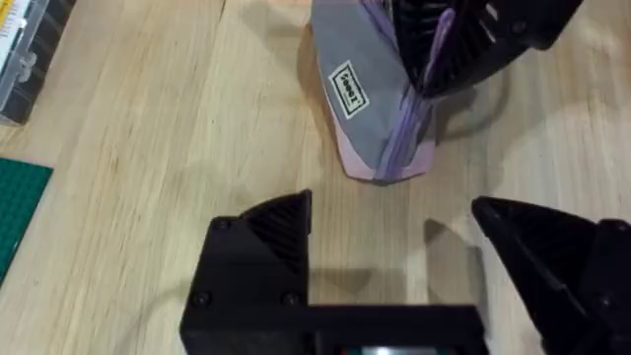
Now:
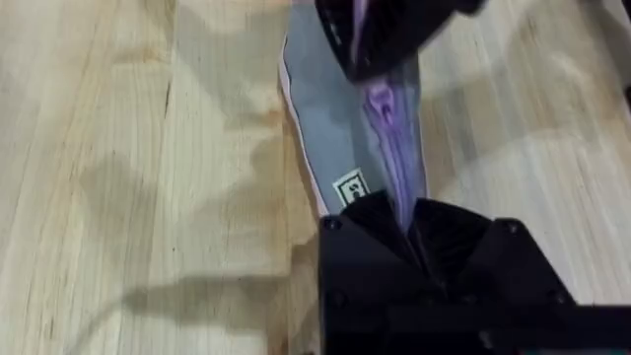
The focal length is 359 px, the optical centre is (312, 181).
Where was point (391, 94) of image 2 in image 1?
out of view
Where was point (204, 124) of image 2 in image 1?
[250, 30]
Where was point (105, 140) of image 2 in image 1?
[171, 34]
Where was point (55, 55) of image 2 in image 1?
out of view
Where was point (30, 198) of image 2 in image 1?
[110, 70]
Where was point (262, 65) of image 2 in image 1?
out of view
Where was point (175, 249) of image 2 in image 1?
[214, 122]
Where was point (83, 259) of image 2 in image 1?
[144, 119]
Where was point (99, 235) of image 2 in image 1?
[158, 103]
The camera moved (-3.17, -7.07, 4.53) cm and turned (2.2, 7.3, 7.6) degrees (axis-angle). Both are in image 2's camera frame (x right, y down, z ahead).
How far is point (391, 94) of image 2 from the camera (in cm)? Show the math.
In image 1: out of view, so can't triangulate
Depth ≈ 19.5 cm
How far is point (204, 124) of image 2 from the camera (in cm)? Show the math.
In image 1: (250, 30)
Lens distortion: small
Without the rotation = (250, 30) rotated by (-2.2, -7.3, -7.6) degrees = (184, 54)
Disparity in y = 54 - 124 = -70 px
Pixels from centre = 54 - 181 = -127 px
Depth = (focal length * move down - pixels from centre * move ahead) / disparity = (359 * (-7.07) - (-127) * 4.53) / (-70) = (-2538.13 - (-575.31)) / (-70) = -1962.82 / (-70) = 28.0 cm
